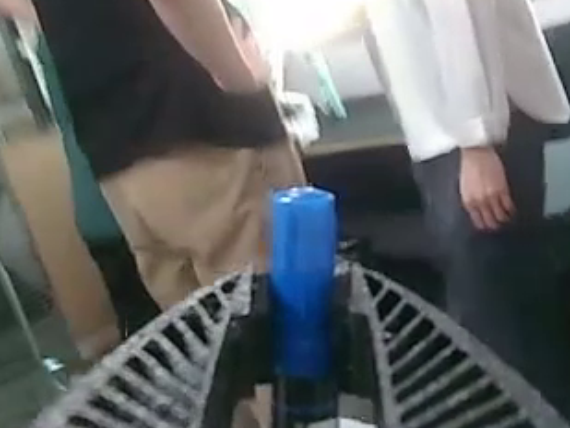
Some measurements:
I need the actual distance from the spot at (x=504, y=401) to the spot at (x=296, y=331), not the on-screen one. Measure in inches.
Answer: Roughly 1.6 in
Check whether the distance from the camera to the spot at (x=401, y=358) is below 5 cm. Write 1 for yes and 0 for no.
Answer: 0
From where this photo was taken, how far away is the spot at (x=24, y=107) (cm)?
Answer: Roughly 261.5 cm
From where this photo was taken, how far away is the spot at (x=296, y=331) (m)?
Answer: Roughly 0.131 m
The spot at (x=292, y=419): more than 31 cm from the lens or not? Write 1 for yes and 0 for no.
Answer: 0
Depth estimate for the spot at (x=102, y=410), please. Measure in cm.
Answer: Roughly 10.0 cm
